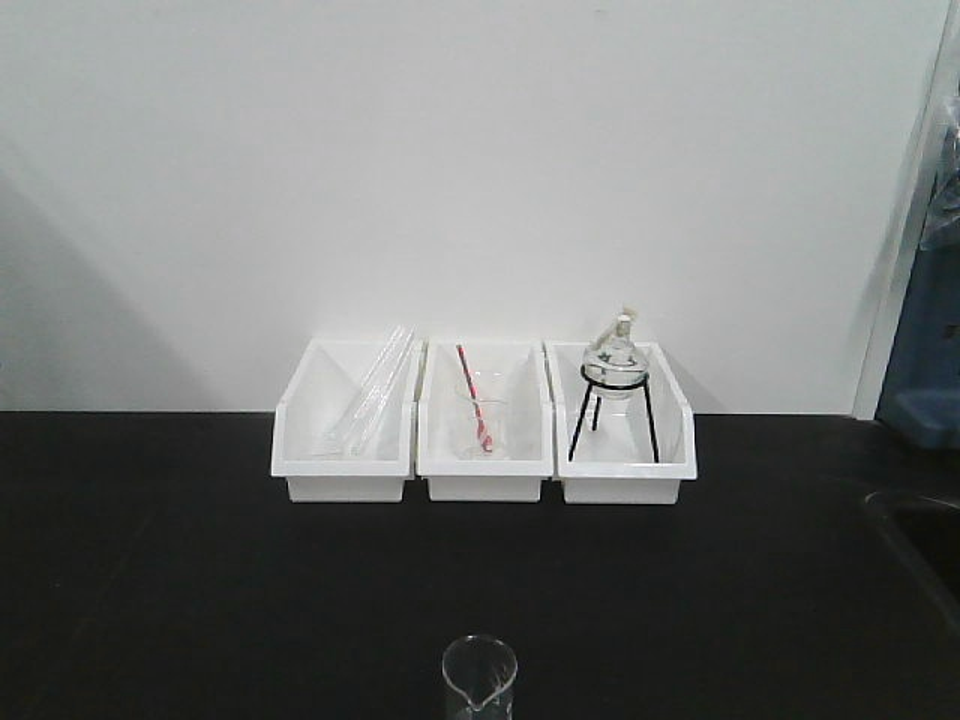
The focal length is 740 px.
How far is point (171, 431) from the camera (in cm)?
102.5
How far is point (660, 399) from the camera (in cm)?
92.9
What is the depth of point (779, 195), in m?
0.939
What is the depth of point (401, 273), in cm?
97.2
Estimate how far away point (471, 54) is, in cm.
86.6
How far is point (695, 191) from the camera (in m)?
0.930
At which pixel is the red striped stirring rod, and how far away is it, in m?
(486, 440), 0.962 m
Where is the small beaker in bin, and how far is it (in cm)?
(468, 443), 96.6 cm
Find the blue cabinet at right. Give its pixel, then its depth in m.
(920, 395), 1.001 m
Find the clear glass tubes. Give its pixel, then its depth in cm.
(377, 395), 100.4 cm
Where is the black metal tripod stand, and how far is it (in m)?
(596, 407), 1.022 m
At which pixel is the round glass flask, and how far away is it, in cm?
(614, 363), 90.6 cm
